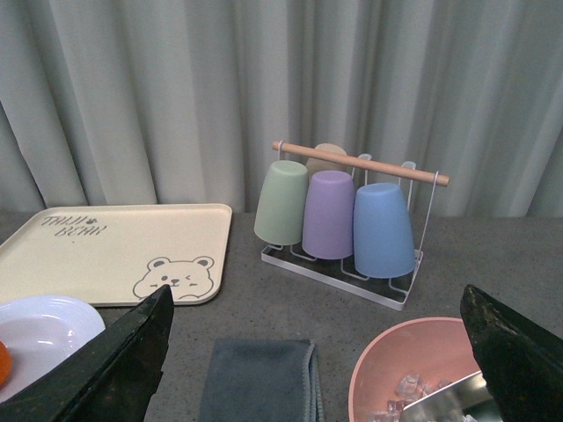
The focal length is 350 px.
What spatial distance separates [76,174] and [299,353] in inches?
22.86

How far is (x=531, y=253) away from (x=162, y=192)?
69.5 centimetres

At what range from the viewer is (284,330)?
0.451m

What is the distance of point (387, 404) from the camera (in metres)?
0.329

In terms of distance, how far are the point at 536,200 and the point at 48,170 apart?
0.969m

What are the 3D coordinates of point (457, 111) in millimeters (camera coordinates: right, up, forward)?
(324, 192, 640)

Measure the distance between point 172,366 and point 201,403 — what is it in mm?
67

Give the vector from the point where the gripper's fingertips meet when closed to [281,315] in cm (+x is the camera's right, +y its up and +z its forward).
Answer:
(-0.8, -11.3, 37.3)

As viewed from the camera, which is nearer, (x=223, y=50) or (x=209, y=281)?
(x=209, y=281)

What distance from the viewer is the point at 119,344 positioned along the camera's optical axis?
0.241 feet

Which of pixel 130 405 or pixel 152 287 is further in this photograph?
pixel 152 287

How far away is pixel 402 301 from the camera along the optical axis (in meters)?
0.489

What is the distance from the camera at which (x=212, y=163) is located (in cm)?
66.8

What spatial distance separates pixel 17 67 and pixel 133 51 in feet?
0.611

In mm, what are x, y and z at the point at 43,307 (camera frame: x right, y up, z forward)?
(-305, -118, 444)

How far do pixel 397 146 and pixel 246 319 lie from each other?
0.423 m

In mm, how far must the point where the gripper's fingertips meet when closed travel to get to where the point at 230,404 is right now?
315

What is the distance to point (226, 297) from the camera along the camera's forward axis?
0.504 meters

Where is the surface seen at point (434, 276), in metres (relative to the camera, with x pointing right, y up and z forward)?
(0.237, -0.095, 0.543)

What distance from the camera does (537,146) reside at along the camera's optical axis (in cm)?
63.4

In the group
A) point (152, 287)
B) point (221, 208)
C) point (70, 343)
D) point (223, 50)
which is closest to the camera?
point (70, 343)

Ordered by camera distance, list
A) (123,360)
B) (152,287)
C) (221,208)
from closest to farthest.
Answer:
(123,360), (152,287), (221,208)

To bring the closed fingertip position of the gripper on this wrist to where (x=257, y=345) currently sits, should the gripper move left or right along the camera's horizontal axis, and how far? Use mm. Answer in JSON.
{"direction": "left", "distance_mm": 37}

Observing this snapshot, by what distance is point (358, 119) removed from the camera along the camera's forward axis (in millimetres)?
648

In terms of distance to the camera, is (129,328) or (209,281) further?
(209,281)

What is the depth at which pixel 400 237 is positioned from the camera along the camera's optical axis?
43.0 centimetres

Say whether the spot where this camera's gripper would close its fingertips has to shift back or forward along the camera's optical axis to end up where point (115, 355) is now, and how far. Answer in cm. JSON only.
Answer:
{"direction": "back", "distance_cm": 2.9}
